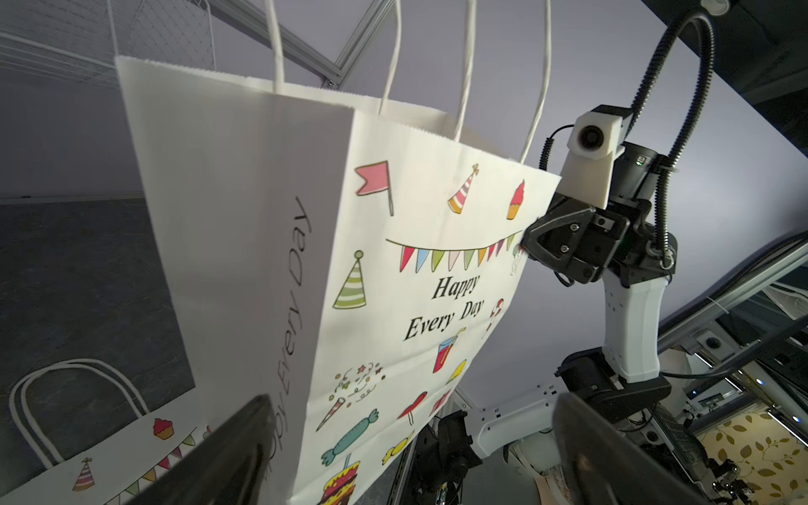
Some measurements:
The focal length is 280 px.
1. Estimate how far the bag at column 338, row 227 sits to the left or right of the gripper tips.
Left: 2.2 cm
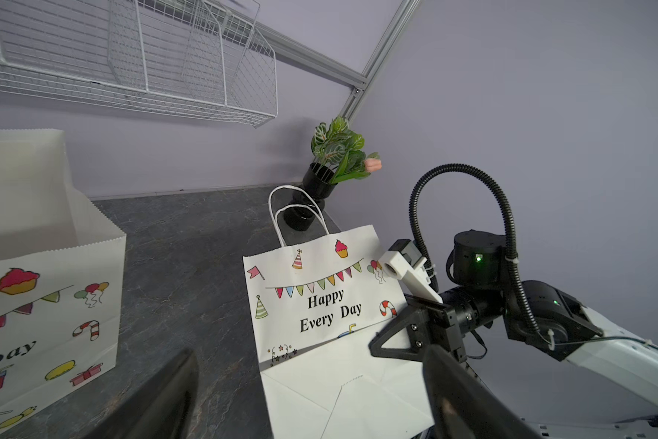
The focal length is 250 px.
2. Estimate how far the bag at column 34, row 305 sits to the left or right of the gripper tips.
Left: 21.5 cm
